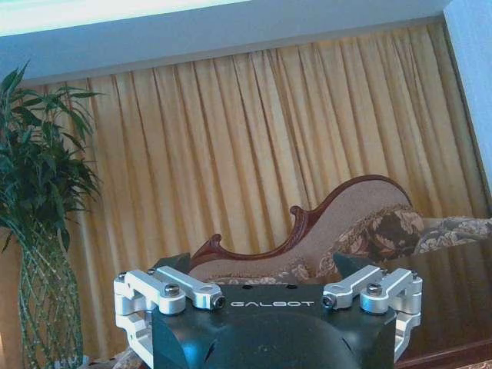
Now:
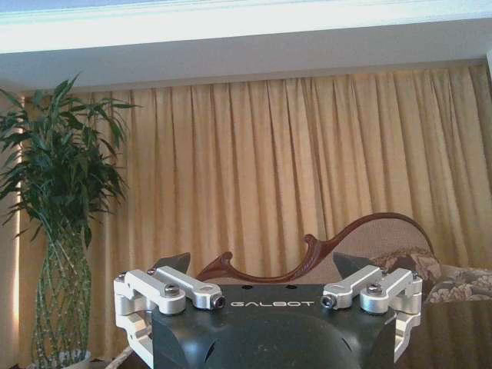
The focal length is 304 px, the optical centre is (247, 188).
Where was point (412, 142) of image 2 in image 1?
[381, 105]
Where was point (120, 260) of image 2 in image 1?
[103, 260]
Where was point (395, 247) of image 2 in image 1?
[378, 206]
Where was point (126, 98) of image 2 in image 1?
[84, 86]
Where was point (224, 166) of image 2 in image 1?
[199, 148]
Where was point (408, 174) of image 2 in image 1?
[380, 136]
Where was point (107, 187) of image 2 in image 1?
[78, 184]
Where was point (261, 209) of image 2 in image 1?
[242, 188]
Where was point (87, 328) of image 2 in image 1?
[80, 332]
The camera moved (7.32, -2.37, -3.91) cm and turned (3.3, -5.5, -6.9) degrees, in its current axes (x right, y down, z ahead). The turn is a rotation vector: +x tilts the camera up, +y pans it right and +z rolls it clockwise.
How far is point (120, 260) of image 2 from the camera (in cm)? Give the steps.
Match in image 1: (103, 260)
Lens distortion: small
Corrected for the turn = (103, 260) rotated by (-3.3, 5.5, 6.9) degrees = (127, 260)
Shift in x = 127 − 120 = 7 px, too small to triangulate
Depth by eye ≈ 247.6 cm
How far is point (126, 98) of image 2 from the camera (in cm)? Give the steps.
Match in image 1: (84, 86)
Lens distortion: small
Corrected for the turn = (84, 86) rotated by (-3.3, 5.5, 6.9) degrees = (134, 93)
Shift in x = 134 − 126 = 8 px, too small to triangulate
Depth by eye ≈ 264.0 cm
